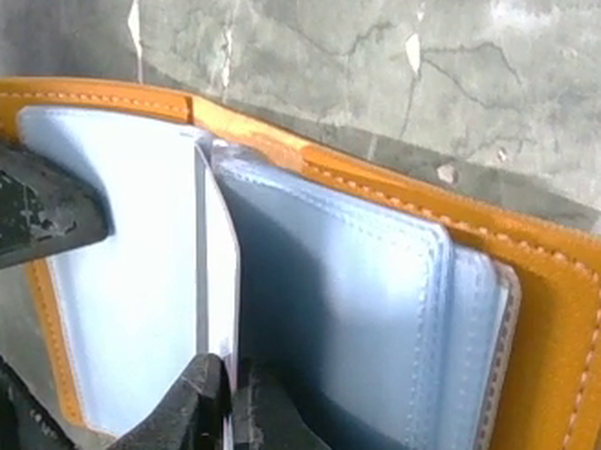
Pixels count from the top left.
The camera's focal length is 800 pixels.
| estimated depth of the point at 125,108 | 0.172 m |
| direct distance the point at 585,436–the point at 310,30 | 0.075 m |
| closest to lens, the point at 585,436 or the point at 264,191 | The point at 585,436 |
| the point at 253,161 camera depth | 0.144 m |
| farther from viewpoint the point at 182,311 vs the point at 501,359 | The point at 182,311 |
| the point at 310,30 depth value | 0.132 m |
